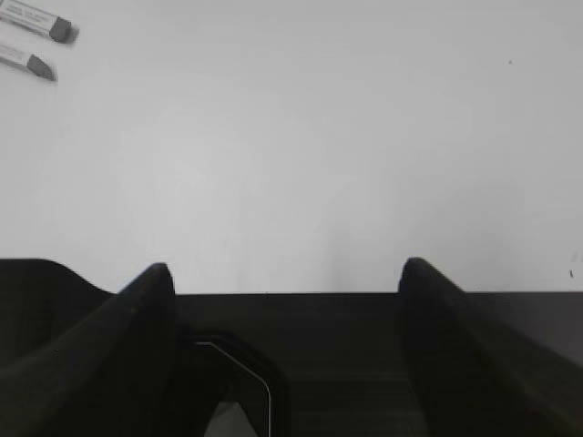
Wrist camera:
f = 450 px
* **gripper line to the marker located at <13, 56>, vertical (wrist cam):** up: 3.5 cm
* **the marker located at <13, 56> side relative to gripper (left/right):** left
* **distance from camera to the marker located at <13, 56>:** 31.4 cm
